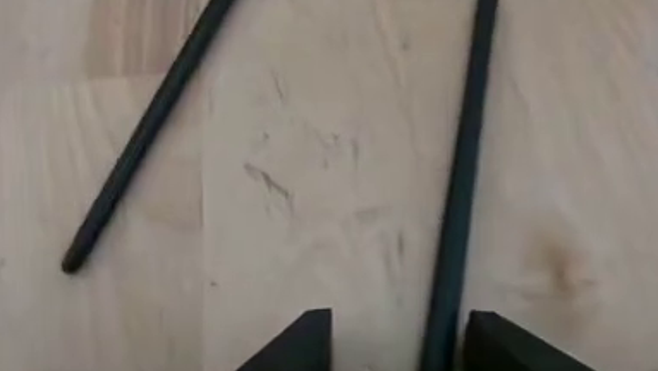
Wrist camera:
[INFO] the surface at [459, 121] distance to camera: 3.4 inches
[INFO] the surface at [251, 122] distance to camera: 3.4 inches
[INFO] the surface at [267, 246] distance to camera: 3.2 inches
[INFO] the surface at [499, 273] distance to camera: 3.1 inches
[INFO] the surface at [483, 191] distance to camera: 3.3 inches
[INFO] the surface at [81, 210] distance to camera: 3.3 inches
